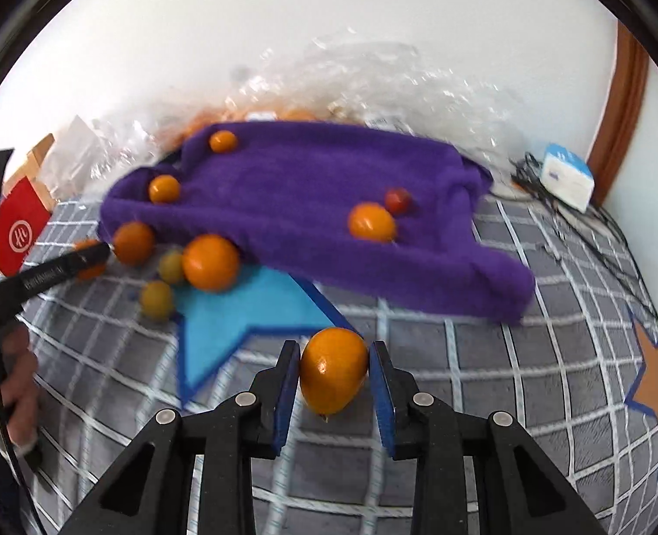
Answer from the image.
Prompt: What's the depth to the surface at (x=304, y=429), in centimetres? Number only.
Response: 11.4

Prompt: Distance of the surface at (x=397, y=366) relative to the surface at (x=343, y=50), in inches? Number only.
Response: 16.9

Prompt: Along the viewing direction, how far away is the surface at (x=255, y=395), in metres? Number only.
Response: 0.078

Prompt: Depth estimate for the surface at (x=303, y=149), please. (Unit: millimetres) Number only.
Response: 308

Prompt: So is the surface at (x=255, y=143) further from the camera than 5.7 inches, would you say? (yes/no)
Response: Yes

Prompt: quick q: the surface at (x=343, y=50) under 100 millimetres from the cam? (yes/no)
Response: No

